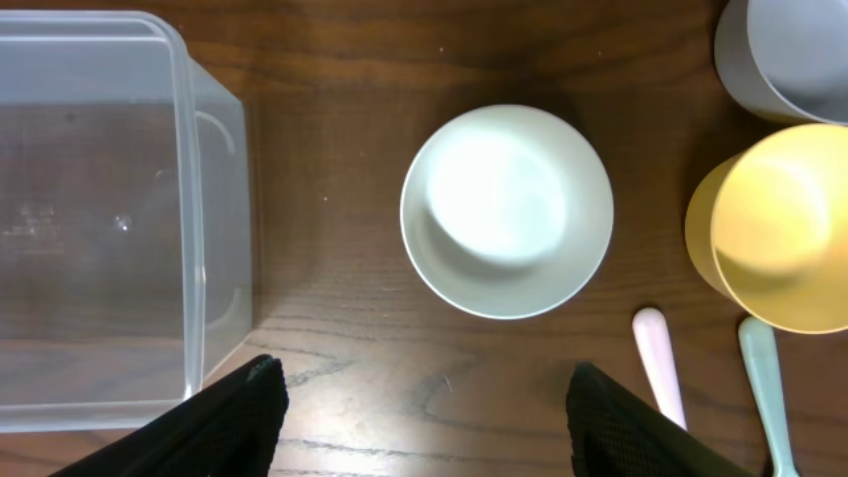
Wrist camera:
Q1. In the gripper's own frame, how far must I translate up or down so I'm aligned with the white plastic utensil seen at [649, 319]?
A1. It's 3.8 inches down in the gripper's frame.

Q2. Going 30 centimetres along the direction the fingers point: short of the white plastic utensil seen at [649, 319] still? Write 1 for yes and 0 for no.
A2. 0

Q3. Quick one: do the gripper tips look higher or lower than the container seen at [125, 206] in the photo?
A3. The gripper tips are lower in the photo.

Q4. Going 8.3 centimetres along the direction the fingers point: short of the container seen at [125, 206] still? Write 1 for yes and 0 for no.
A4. 1

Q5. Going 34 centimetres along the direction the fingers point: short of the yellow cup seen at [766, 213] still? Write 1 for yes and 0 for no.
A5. 0

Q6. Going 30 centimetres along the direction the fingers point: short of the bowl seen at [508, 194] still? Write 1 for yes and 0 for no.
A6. 0

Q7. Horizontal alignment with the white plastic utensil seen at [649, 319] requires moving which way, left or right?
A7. I'm going with right.

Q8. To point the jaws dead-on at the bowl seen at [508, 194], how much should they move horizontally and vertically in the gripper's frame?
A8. To line the gripper up with the bowl seen at [508, 194] in its own frame, it should move 2.2 inches right and 0.8 inches down.

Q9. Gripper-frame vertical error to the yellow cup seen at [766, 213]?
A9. It's 1.3 inches down.

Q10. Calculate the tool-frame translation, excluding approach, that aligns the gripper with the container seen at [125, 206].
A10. Move the gripper 7.9 inches left and 1.2 inches down.

